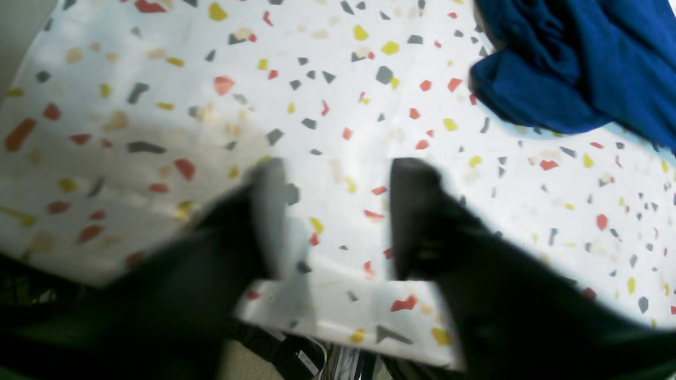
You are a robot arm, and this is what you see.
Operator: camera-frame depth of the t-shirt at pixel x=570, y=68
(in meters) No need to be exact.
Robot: 0.23
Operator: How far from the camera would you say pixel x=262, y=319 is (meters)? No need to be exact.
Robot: 0.17
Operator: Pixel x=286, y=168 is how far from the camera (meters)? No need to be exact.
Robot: 0.19
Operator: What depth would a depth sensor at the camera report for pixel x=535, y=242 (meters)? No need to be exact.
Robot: 0.22
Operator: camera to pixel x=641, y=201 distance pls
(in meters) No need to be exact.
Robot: 0.25
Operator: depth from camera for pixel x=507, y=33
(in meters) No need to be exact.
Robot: 0.23
